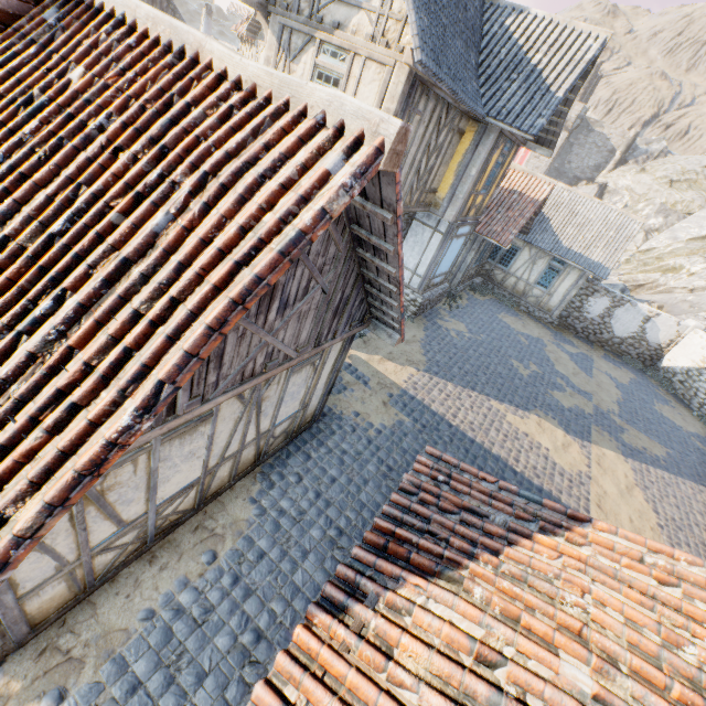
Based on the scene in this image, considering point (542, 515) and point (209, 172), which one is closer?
point (209, 172)

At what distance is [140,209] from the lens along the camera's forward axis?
8.52 ft

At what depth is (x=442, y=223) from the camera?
1284cm

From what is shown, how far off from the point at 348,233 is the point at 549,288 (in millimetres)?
19591

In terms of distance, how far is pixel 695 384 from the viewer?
58.7 feet

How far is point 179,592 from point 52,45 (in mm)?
6543

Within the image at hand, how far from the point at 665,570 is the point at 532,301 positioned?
19.8 metres

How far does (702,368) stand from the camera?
17.8 meters

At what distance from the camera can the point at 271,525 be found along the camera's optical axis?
6078mm

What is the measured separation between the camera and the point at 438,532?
3.26 metres

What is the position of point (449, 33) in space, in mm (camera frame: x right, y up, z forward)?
(2318, 7669, 8477)

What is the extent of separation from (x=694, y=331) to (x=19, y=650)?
87.0 ft

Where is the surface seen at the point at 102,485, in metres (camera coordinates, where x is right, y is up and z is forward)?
(-2.56, -1.35, 3.60)

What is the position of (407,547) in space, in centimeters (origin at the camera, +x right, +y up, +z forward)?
(49, -174, 316)

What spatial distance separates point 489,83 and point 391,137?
36.2ft

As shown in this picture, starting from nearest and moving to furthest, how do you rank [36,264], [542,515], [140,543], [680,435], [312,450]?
[36,264] < [542,515] < [140,543] < [312,450] < [680,435]

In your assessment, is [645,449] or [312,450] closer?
[312,450]

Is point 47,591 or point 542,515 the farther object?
point 47,591

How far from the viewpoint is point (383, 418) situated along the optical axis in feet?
30.2

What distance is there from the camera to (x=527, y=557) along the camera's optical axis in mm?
3076

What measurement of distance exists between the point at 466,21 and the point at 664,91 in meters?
92.2

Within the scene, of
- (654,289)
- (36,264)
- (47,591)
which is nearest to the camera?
(36,264)

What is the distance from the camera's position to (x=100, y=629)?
4.38 metres
